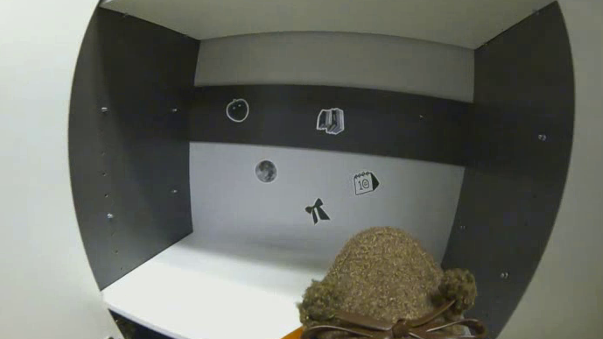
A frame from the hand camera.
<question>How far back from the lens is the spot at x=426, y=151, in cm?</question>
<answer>43.3 cm</answer>
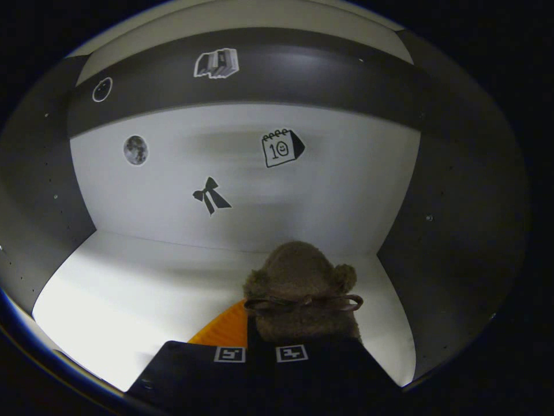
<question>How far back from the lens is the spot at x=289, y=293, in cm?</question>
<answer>11.8 cm</answer>
